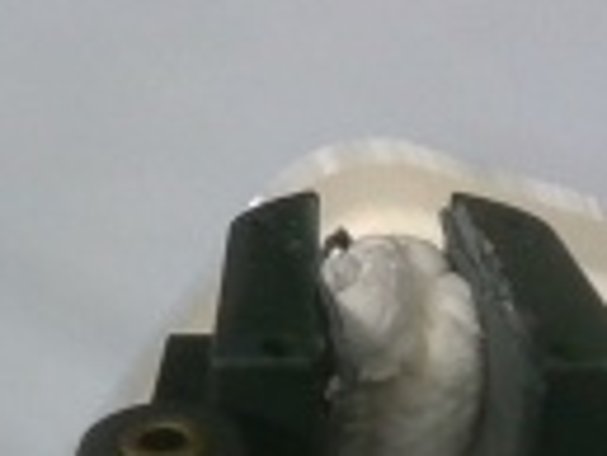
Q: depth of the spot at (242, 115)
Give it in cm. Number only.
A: 30.7
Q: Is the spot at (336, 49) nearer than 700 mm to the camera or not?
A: yes
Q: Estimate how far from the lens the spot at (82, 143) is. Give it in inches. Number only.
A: 12.8
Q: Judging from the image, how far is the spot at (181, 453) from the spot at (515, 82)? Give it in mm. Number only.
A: 225
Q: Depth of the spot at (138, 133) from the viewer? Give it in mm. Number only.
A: 318
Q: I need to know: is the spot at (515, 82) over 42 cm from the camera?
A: no
